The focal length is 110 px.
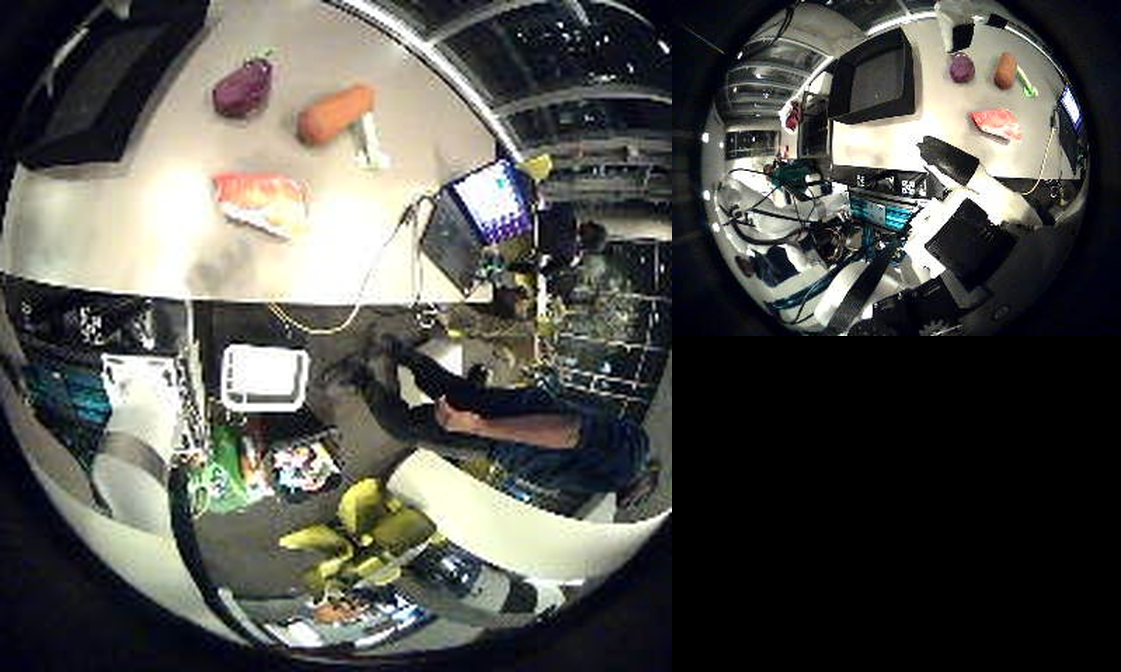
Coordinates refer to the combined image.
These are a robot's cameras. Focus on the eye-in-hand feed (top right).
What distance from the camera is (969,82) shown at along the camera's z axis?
0.270 metres

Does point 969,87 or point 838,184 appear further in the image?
point 838,184

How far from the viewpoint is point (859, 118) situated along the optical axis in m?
0.413

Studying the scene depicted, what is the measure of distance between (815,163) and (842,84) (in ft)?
7.149

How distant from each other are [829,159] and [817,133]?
75.1cm

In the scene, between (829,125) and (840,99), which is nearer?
(840,99)

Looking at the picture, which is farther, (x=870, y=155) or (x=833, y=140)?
(x=833, y=140)

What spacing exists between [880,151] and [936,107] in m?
0.290

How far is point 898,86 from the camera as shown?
385 millimetres

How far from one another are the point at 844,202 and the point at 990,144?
0.659 m

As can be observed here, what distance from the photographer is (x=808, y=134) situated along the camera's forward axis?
80.75 inches

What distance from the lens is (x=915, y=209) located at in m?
0.344

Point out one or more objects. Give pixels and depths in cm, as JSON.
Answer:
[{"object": "black container", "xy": [875, 77], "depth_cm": 42.6}]

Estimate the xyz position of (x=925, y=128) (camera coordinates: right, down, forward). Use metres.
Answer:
(0.111, -0.139, 0.367)

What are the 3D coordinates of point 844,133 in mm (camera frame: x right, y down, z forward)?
(-294, -186, 559)

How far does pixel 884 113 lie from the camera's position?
377 millimetres

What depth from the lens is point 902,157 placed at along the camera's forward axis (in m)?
0.416

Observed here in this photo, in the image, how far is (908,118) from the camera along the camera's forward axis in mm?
391
